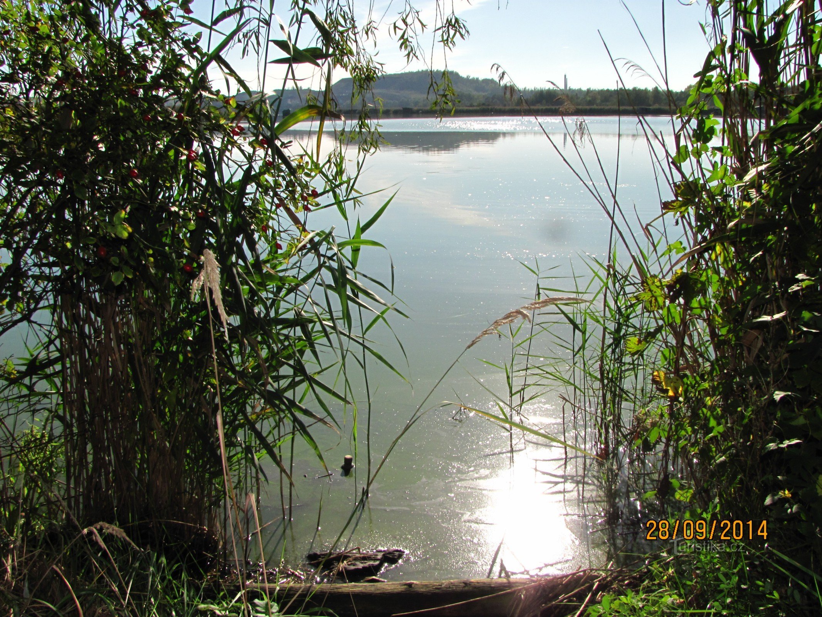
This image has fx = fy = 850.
- how long is the green leaf at (523, 429) actually, not in the image
Measure in m.
- 0.41 m.
- how far away is the green leaf at (523, 429) from the dry grass stalk at (524, 314)
Measure in m.
- 0.30 m.
- What's the camera's distance to the dry grass stalk at (524, 314)? Measure in m.
- 2.22 m.
